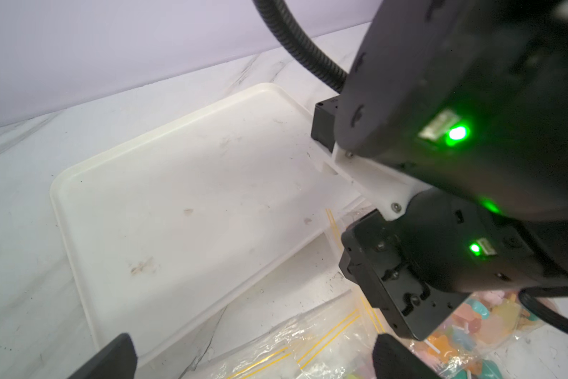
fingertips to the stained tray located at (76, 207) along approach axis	22 centimeters.
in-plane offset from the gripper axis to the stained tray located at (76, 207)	23 centimeters to the left, 5 centimeters down.
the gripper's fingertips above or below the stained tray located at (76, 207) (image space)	Below.
